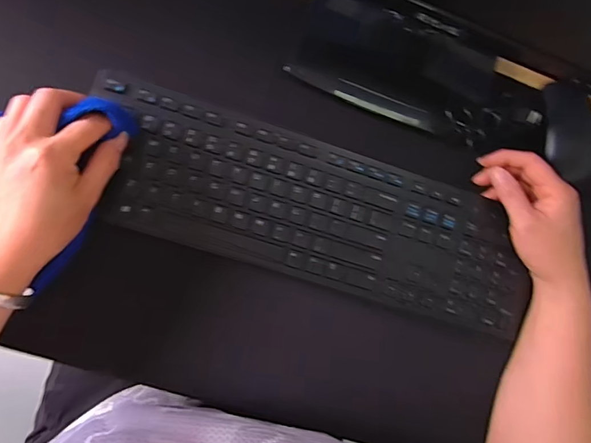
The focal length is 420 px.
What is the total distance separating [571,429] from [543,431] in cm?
2.2

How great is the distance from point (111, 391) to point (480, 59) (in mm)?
581

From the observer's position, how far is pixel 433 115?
1.348ft

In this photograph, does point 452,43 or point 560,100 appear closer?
point 560,100

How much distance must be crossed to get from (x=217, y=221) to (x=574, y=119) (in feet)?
1.289

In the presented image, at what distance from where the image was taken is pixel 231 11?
449 mm

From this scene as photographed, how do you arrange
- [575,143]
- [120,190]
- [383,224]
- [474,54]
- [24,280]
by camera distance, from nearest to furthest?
[24,280], [120,190], [383,224], [575,143], [474,54]

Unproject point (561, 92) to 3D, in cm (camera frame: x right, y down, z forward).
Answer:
(29.0, -14.2, 43.9)

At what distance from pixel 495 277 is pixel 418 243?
85 millimetres

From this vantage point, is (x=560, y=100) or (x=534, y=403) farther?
(x=560, y=100)

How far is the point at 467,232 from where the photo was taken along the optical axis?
0.405 m

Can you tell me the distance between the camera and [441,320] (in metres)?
0.400

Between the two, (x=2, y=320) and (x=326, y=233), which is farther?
(x=326, y=233)

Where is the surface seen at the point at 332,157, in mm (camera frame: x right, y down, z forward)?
(35, -61, 384)

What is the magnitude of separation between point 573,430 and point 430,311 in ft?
0.470

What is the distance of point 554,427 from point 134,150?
42.7 cm

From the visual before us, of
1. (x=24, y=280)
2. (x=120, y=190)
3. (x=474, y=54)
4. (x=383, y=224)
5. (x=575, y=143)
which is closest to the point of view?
(x=24, y=280)

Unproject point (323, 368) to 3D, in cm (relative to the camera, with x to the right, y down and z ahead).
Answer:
(2.7, 14.2, 42.4)

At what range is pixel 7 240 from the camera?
0.954 ft

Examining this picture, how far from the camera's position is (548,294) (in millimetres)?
389

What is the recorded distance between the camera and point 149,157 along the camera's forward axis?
0.358 metres

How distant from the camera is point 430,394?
1.318 feet

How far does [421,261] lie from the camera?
0.394m
